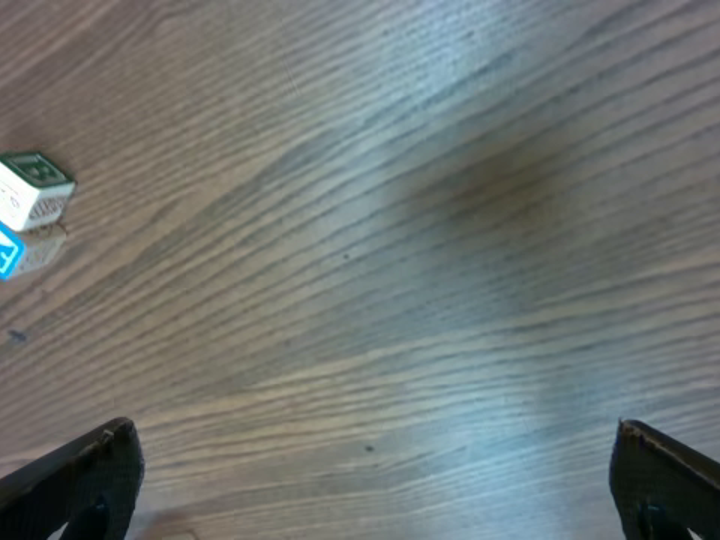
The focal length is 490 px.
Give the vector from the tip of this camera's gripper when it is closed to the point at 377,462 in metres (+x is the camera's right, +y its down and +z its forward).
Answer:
(0.008, 0.084, 0.205)

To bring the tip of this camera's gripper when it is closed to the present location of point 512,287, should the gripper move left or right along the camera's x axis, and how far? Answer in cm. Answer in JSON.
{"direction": "right", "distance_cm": 7.6}

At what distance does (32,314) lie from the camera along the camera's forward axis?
323mm

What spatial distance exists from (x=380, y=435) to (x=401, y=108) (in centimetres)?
18.7

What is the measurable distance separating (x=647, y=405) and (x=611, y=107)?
15.4cm

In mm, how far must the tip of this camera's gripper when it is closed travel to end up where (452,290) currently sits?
168

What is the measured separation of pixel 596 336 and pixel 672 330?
36mm

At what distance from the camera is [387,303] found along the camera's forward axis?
26.5cm

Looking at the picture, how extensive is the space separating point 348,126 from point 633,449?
0.636 feet

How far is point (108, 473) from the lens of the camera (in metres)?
0.085

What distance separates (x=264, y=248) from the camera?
0.271 meters

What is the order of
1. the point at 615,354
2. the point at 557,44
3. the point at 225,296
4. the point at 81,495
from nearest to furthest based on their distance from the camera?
the point at 81,495 → the point at 557,44 → the point at 615,354 → the point at 225,296

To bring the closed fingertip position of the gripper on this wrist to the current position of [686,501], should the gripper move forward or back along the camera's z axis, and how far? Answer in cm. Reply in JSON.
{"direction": "back", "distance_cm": 2.3}

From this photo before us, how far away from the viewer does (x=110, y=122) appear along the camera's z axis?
268mm

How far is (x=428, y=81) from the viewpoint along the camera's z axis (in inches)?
8.89

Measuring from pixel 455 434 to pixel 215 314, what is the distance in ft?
0.517

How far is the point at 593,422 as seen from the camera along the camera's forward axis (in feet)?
0.853

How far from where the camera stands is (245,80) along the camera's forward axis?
0.245 m

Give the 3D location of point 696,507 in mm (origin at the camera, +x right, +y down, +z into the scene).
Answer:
(49, 35, 69)

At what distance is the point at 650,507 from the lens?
3.19 inches

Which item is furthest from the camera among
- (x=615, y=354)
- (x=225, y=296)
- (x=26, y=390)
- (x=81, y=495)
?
(x=26, y=390)

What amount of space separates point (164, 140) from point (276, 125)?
0.066 metres

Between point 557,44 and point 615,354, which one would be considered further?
point 615,354

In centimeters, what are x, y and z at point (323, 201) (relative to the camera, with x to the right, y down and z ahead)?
(-1.9, -3.6, 25.6)

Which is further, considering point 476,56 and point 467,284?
point 467,284

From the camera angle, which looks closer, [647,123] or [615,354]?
[647,123]

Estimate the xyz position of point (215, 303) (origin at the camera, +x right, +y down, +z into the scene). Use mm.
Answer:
(-85, 20, 290)
